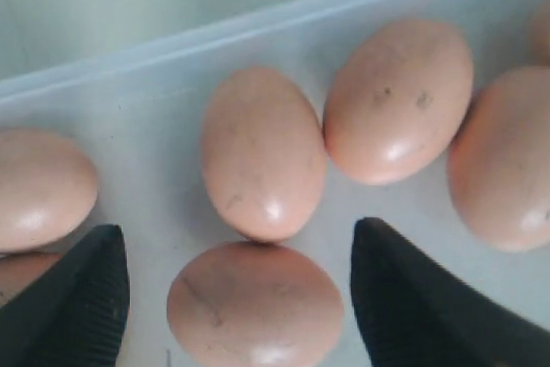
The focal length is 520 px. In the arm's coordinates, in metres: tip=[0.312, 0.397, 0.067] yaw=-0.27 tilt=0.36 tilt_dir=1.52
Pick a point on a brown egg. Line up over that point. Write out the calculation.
Brown egg: at (398, 96)
Where the gripper would land: (244, 223)
Offset right in the picture ≈ 0.046 m
Offset up in the picture ≈ 0.040 m
Picture right, in the arm's axes = (cos(yaw), sin(yaw)) = (cos(-0.27), sin(-0.27)) = (0.964, -0.267)
Picture up, in the arm's axes = (-sin(yaw), cos(yaw)) = (0.267, 0.964)
Move = offset right × picture right + offset up × picture up = 0.046 × (0.964, -0.267) + 0.040 × (0.267, 0.964) = (0.055, 0.026) m
New position = tip + move = (0.312, 0.397) + (0.055, 0.026) = (0.367, 0.423) m
Distance to move = √(0.055² + 0.026²) = 0.061 m
Lined up before the move (within 0.02 m)? 0.061 ≥ 0.02, so no
